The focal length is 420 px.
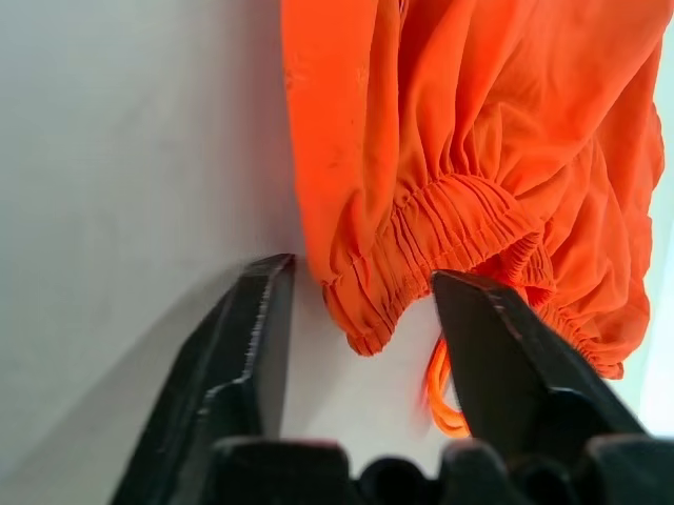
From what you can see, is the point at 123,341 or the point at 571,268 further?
the point at 571,268

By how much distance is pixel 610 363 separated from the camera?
0.203 m

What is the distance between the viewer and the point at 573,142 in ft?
0.502

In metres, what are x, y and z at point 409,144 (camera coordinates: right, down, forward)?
(0.021, -0.029, 0.112)

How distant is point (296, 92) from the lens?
0.082 m

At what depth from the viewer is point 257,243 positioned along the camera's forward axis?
0.333 ft

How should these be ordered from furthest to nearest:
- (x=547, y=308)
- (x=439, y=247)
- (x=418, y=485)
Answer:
(x=547, y=308), (x=439, y=247), (x=418, y=485)

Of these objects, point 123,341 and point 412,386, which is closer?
point 123,341

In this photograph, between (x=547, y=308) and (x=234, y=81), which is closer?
(x=234, y=81)

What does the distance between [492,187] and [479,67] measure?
36 millimetres

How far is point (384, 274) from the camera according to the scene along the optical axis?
11.3cm

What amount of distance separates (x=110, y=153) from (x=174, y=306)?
0.111 feet

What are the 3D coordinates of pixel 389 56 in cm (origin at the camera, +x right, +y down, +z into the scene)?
(1.3, -4.5, 9.6)

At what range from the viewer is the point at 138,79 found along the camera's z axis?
7.8 cm

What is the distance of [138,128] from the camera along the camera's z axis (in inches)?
3.13

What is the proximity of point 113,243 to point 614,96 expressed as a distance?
0.597ft

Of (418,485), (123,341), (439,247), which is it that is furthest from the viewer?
(439,247)

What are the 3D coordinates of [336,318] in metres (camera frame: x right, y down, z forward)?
(0.001, 0.017, 0.105)

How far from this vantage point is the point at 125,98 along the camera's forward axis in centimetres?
7.7

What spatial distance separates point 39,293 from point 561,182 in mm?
166

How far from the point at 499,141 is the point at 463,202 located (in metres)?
0.029

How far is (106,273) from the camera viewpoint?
0.262ft

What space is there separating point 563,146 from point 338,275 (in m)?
0.108
